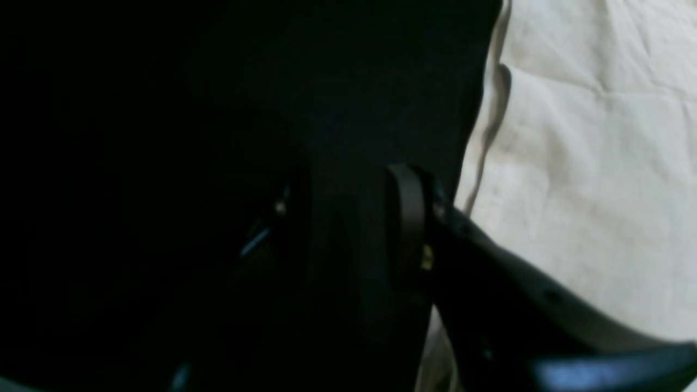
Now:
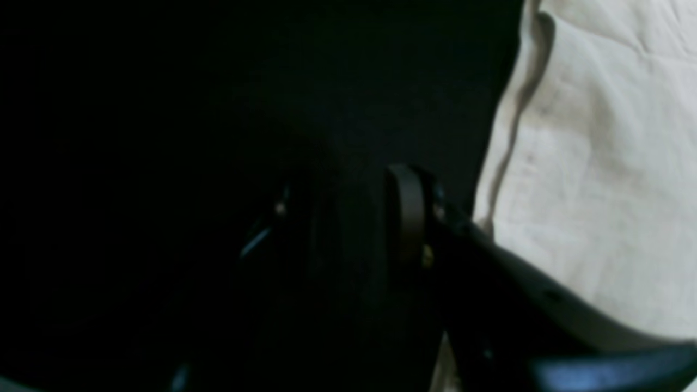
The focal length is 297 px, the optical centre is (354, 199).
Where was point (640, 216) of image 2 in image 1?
[599, 241]
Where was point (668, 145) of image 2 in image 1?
[623, 177]
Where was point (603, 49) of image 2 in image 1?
[559, 92]
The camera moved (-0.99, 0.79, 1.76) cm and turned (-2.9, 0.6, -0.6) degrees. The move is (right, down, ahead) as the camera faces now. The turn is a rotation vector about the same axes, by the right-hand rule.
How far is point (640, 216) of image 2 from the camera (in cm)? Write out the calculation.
In image 1: (599, 241)
Lens distortion: small
Corrected for the turn = (599, 241) rotated by (2.9, -0.6, 0.6) degrees = (592, 228)
Shift in x = 592 - 640 = -48 px
Pixels from centre = 592 - 354 = 238 px
Depth = (focal length * move right - pixels from centre * move ahead) / shift = (297 * (-0.99) - 238 * 1.76) / (-48) = (-294.03 - 418.88) / (-48) = -712.91 / (-48) = 14.9 cm
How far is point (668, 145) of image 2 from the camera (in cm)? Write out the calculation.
In image 1: (623, 177)
Lens distortion: too large to triangulate
Estimated depth ≈ 14.5 cm
